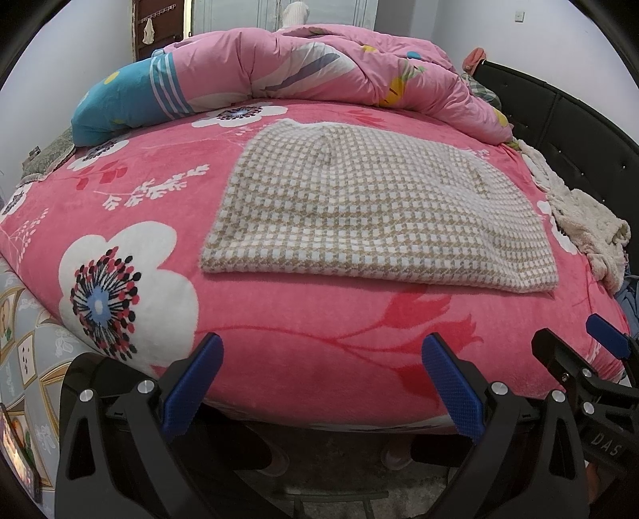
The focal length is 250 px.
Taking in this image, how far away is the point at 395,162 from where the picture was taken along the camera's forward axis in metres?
0.280

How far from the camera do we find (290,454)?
50.5cm

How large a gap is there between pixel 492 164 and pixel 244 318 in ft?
2.301

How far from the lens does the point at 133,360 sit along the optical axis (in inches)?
7.77

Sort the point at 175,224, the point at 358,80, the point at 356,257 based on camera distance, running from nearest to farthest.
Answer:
1. the point at 356,257
2. the point at 175,224
3. the point at 358,80

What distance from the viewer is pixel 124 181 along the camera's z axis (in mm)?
310

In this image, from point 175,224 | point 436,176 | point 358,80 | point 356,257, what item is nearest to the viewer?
point 356,257

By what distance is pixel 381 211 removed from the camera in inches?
9.72

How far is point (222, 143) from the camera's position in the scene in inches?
14.90

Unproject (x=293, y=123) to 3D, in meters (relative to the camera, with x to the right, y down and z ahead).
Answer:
(-0.043, -0.239, 0.353)

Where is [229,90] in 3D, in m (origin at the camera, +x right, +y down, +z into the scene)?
(-0.264, -0.526, 0.547)

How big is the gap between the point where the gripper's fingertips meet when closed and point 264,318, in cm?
8.3

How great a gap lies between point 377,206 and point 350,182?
4.6cm

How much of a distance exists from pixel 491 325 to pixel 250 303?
24.1cm

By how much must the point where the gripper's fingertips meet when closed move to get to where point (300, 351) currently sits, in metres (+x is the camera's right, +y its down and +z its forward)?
(-0.015, 0.031, 0.060)

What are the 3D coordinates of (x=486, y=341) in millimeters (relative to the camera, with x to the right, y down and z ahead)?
(168, 72, 199)

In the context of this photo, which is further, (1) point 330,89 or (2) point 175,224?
(1) point 330,89

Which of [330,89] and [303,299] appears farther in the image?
[330,89]

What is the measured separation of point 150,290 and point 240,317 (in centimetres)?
9.9

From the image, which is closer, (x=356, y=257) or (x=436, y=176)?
(x=356, y=257)

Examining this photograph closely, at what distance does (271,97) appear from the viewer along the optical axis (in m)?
0.640

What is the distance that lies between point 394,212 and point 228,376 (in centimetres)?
22.4

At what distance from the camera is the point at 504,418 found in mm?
48

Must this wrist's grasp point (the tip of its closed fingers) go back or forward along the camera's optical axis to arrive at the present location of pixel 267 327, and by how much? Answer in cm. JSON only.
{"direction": "forward", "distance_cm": 6.6}

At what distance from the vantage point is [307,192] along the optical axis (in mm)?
254

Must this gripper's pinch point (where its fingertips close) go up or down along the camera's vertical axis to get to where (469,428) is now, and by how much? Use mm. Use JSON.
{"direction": "down", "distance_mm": 18}

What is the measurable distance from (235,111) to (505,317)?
30.05 inches
